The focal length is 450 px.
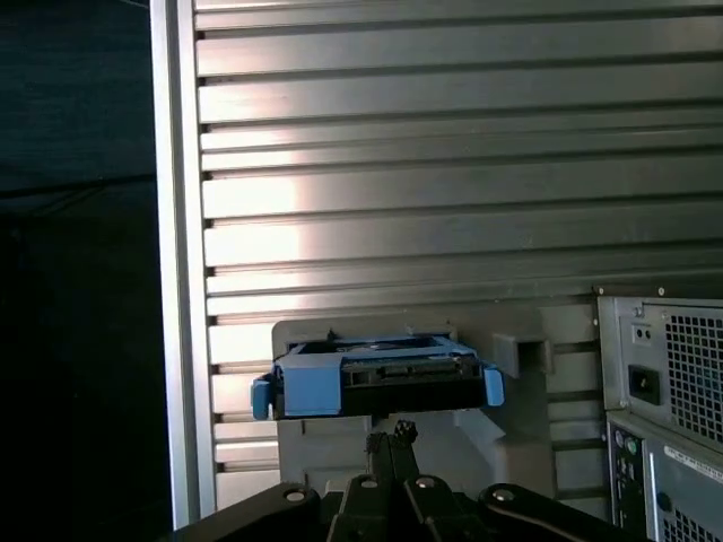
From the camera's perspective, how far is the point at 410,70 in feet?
1.21

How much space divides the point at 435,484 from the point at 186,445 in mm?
301

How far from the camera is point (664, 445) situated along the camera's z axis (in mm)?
284

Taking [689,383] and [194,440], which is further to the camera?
[194,440]

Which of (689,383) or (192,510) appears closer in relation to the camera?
(689,383)

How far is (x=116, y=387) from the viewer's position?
1.14 meters

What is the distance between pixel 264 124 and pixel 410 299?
18.7 centimetres

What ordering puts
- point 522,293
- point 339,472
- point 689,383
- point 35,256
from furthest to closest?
point 35,256 → point 522,293 → point 339,472 → point 689,383

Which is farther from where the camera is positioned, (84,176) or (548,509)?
(84,176)

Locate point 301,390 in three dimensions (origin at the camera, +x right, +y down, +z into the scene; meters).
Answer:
(-0.028, 0.052, 0.204)

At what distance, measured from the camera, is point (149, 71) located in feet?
3.86

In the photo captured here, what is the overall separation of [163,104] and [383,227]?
20.8cm

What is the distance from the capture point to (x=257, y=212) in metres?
0.36

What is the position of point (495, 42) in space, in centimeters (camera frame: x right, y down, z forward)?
(11.2, -19.5, 37.0)

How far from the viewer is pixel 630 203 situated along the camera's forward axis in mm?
369

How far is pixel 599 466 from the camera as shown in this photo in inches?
14.20

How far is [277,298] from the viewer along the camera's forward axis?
0.36 metres

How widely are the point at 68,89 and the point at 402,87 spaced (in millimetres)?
1200

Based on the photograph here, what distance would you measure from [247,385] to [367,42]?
0.980 feet

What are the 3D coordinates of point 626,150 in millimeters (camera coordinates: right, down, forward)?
(221, -105, 370)

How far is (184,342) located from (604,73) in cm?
41.4

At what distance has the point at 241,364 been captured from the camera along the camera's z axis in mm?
362

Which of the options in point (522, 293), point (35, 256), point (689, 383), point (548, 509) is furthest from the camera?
point (35, 256)
